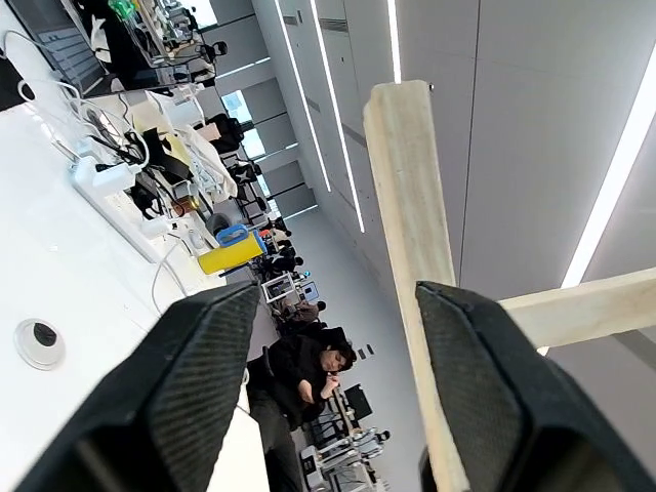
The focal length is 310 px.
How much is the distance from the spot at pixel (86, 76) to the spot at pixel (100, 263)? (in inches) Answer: 22.0in
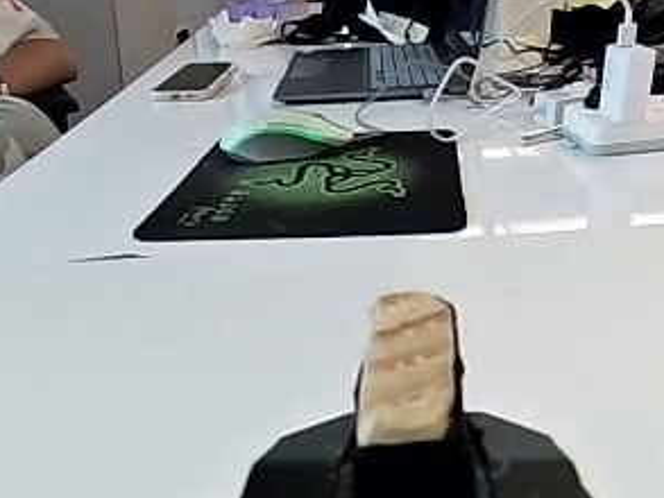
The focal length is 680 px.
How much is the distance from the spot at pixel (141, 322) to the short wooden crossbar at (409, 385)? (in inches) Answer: 13.1in
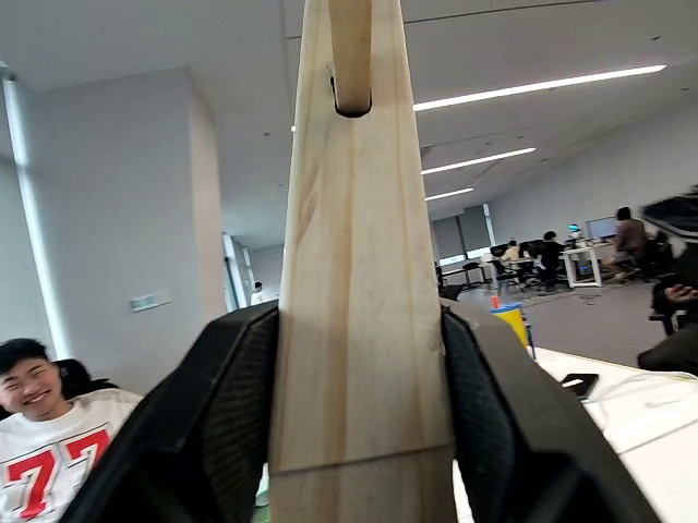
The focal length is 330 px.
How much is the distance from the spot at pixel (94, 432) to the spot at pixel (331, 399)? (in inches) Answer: 59.1in
